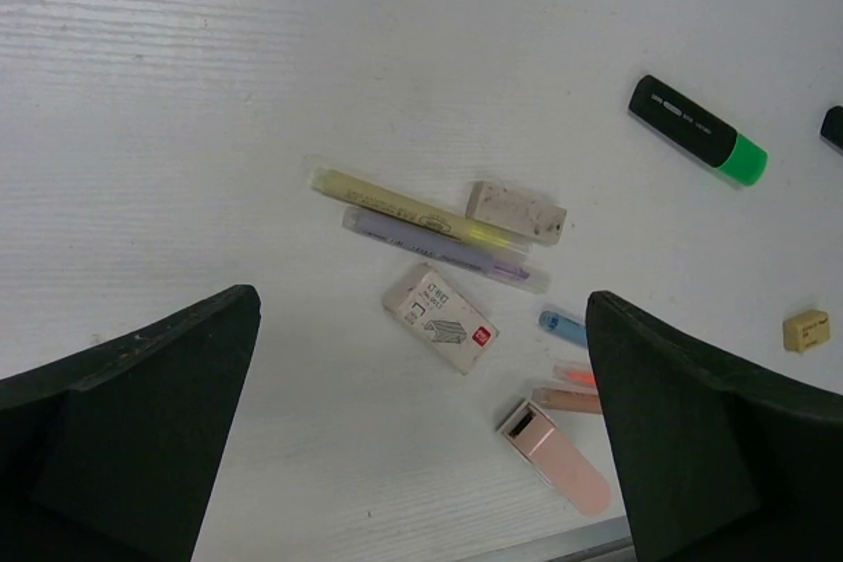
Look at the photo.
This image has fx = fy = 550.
Which direction, right or left, would the labelled eraser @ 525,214 need to go to end up on the other side of the tan cube @ 807,329 as seen by the camera?
right
If the arm jogs its gripper a bit to the left in the camera image, does that move it away from or toward the labelled eraser?
away from
With respect to the tan cube @ 807,329, does a rightward slide of the gripper in the camera image move it toward it or away from it?
toward it
Scanning the photo from top to bottom, which of the labelled eraser or the tan cube @ 807,329 would you reach last?
the tan cube
